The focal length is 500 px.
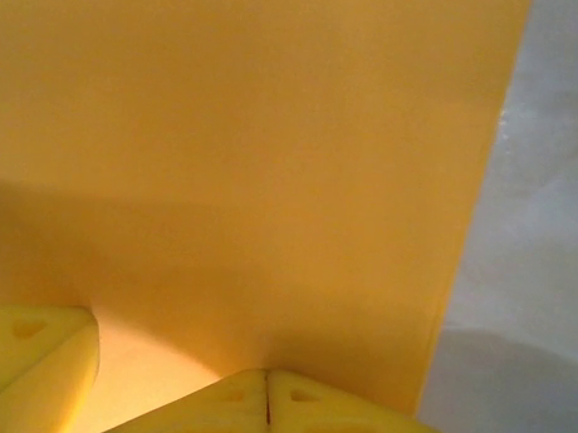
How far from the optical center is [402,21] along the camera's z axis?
6.5 centimetres

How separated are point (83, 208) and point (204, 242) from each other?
3.4cm

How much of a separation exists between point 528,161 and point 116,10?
0.074 meters

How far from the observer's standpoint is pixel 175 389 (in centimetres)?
10.6

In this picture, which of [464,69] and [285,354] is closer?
[464,69]

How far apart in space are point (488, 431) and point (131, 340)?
2.89 inches

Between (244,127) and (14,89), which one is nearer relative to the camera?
(244,127)

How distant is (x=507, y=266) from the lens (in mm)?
67

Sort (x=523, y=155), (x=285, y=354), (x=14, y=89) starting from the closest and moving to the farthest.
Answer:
(x=523, y=155) → (x=285, y=354) → (x=14, y=89)

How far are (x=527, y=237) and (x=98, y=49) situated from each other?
0.269ft

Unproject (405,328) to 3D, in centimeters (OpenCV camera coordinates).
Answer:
(1.8, 1.7, 7.6)

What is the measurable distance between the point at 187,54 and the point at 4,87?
0.194ft

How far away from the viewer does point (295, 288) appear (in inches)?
3.30

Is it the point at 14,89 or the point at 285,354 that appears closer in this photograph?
the point at 285,354

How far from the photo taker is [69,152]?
0.348 ft

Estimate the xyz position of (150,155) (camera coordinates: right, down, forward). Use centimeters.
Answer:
(-2.7, -1.2, 9.4)

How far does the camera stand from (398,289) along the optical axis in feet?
0.247

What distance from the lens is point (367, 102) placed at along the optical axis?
7.0 cm

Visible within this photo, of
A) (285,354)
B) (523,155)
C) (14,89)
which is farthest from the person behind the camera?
(14,89)

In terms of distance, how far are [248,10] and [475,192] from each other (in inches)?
1.70

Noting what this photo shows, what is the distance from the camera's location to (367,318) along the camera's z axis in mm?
79

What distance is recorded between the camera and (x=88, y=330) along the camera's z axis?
80 millimetres

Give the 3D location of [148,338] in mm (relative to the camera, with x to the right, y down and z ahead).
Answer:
(-30, 26, 106)
